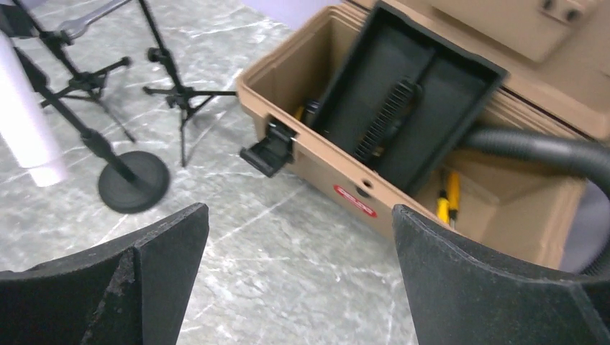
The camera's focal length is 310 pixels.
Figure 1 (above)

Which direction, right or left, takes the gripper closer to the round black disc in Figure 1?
left
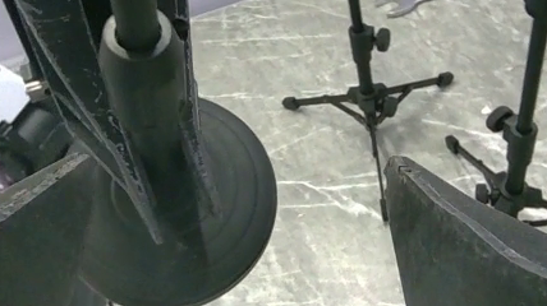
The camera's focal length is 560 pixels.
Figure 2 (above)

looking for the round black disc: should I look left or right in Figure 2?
left
